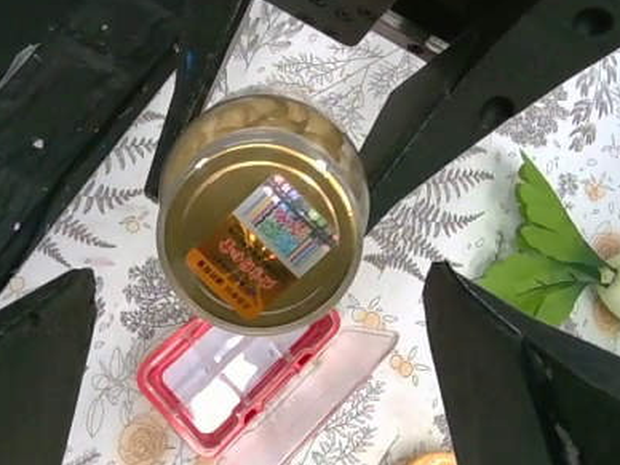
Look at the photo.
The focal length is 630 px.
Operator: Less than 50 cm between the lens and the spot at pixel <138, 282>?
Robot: yep
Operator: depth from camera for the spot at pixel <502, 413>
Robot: 10.8 cm
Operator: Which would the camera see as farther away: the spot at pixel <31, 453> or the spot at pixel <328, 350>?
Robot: the spot at pixel <328, 350>
